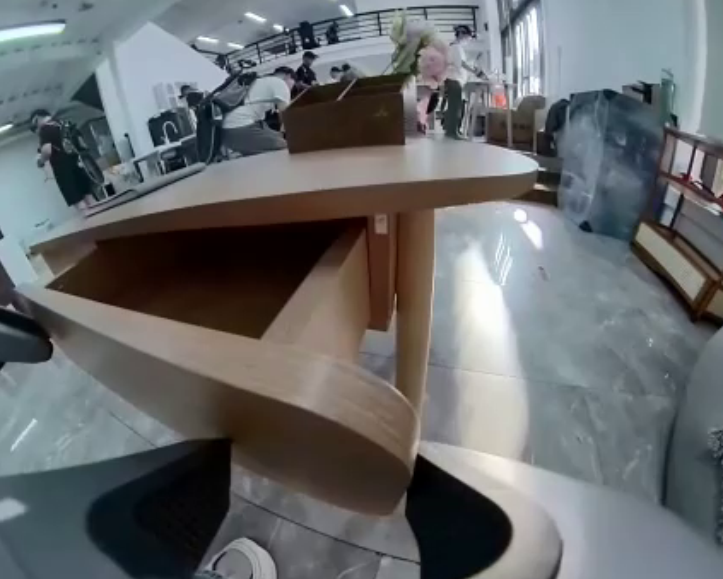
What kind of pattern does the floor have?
The floor has a grey, marble-like pattern with pale veins.

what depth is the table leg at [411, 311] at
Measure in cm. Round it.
22 centimeters

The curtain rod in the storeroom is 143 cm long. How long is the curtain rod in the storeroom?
The curtain rod in the storeroom is 143 cm long.

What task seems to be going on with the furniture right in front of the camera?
Opening or closing a drawer.

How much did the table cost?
Can't tell from the photo.

